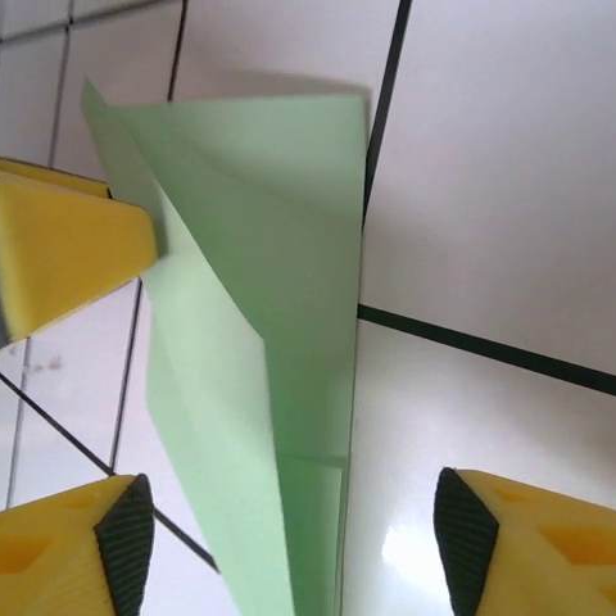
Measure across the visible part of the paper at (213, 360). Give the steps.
Actual size ≈ 15.3 cm
Endpoints: (205, 536), (225, 101)
Size in the image = √((225 − 205)² + (536 − 101)²) = 435 px
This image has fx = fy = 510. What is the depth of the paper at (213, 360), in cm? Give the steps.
Distance from the camera = focal length × actual size / size in the image = 510 × 15.3 / 435 = 17.9 cm
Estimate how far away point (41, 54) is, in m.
0.277
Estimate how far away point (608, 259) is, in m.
0.101
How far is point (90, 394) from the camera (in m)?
0.235
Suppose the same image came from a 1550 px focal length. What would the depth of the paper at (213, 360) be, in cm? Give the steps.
Distance from the camera = focal length × actual size / size in the image = 1550 × 15.3 / 435 = 54.5 cm
